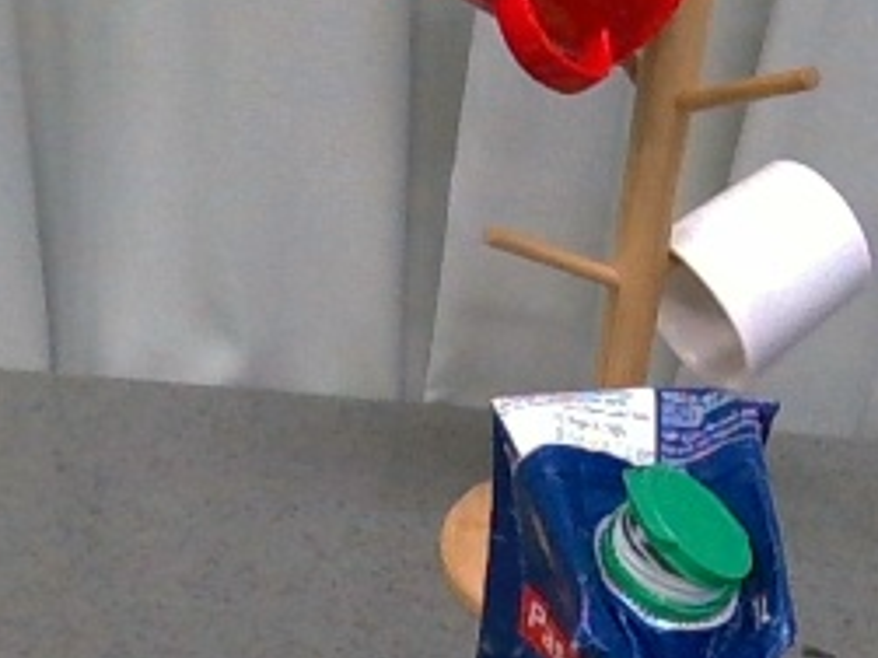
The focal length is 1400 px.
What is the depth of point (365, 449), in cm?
68.6
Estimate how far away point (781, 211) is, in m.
0.527
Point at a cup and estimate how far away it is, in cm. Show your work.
Position in the image: (771, 253)
Endpoints: (664, 339), (843, 199)
Size in pixels = √((843 - 664)² + (339 - 199)²) = 227 px
True size ≈ 8.6 cm
Distance = focal length · true size / size in pixels = 1400 · 8.6 / 227 = 53.0 cm
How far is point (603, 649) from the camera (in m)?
0.282
